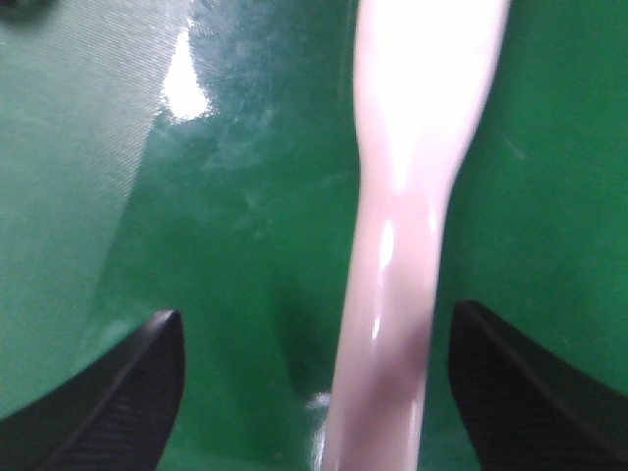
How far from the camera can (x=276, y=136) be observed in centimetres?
18.9

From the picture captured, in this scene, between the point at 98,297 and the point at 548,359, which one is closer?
the point at 548,359

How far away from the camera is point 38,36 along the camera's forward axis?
0.599 ft

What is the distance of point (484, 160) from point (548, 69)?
3.9 centimetres

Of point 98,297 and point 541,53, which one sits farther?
point 98,297

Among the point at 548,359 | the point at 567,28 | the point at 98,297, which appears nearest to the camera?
the point at 548,359

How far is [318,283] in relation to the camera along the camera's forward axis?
0.198m

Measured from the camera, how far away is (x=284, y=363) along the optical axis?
20.5cm

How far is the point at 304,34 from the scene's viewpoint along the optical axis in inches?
7.18

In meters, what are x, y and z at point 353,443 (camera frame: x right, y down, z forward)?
(0.011, 0.060, 0.131)

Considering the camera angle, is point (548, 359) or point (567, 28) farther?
point (567, 28)

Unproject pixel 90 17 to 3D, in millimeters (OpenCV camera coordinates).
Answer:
(-83, -75, 181)

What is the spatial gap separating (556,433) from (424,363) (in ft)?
0.205

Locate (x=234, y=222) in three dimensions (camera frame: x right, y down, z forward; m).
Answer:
(-0.032, 0.001, 0.195)

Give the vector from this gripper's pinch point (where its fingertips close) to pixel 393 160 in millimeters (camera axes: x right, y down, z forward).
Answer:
(22, -46, 12)

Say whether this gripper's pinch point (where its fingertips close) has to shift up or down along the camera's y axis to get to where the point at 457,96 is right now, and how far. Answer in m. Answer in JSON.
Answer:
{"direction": "up", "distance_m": 0.064}

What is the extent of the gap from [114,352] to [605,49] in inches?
7.44

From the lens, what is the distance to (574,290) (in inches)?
7.62

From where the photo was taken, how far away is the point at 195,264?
199 mm

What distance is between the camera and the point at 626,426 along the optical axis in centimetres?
7.1

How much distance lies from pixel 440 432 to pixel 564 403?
138mm

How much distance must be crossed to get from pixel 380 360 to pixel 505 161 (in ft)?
0.323

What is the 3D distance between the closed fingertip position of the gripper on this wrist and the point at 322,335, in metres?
0.083

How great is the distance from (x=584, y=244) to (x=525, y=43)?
0.263 ft

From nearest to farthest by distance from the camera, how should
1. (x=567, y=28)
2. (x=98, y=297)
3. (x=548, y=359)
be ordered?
(x=548, y=359) < (x=567, y=28) < (x=98, y=297)

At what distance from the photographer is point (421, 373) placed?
13.4cm

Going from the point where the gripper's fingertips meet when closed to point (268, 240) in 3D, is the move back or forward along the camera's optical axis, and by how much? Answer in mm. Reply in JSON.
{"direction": "forward", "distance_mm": 76}
